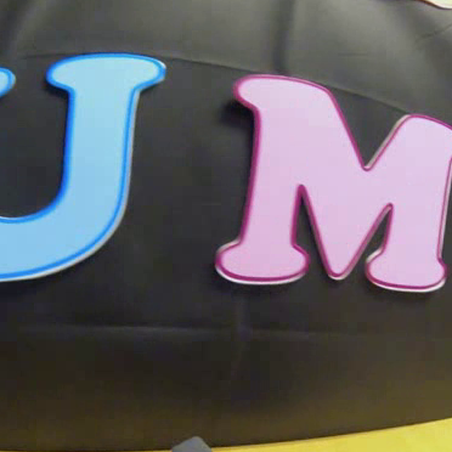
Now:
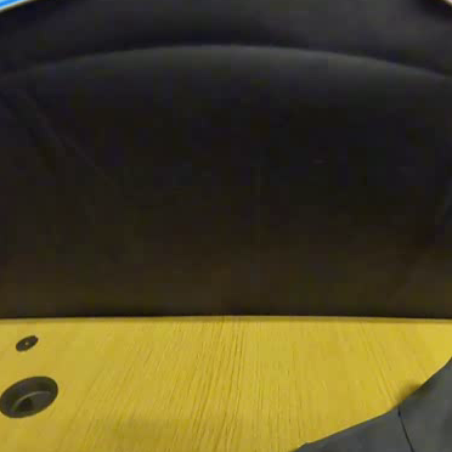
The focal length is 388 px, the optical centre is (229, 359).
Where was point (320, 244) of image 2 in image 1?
[160, 414]
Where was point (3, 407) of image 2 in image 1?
out of view
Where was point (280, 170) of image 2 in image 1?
[136, 383]
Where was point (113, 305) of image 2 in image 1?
[48, 445]
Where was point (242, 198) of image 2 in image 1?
[118, 396]
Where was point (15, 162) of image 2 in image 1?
[0, 369]
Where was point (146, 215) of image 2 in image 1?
[70, 402]
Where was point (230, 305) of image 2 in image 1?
[115, 446]
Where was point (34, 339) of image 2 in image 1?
out of view
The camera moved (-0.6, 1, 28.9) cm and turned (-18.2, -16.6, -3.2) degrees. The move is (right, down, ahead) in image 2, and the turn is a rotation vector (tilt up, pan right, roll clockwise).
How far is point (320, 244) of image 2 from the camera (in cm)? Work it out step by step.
Same point in image 1: (160, 414)
Lens distortion: too large to triangulate
Estimated depth: about 28.6 cm
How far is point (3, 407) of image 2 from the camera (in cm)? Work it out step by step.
Same point in image 1: out of view, so can't triangulate
Estimated depth: about 28.0 cm
